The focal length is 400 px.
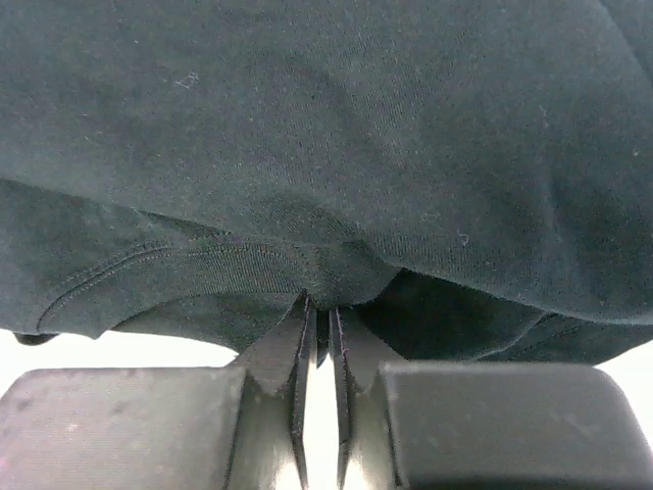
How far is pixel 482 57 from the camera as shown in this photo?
0.313 ft

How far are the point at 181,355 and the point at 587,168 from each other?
182 mm

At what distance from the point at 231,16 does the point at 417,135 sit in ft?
0.188

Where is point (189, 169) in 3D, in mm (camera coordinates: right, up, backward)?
(-34, 19, -102)

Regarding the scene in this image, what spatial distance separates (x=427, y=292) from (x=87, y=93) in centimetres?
12.0

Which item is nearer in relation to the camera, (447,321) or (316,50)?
(316,50)

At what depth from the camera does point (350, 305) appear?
0.398 feet

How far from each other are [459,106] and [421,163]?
16 millimetres

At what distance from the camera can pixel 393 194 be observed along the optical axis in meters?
0.095

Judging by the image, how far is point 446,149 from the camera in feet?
0.317

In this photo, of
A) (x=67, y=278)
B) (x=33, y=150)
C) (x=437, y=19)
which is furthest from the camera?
(x=67, y=278)

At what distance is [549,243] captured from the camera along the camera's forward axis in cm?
10.0

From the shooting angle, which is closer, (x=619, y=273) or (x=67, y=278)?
(x=619, y=273)

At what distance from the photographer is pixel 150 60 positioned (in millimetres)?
109

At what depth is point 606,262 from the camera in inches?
4.15

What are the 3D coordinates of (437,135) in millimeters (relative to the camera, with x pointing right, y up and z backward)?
(27, 26, -96)

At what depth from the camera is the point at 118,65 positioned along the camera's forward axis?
0.111 m

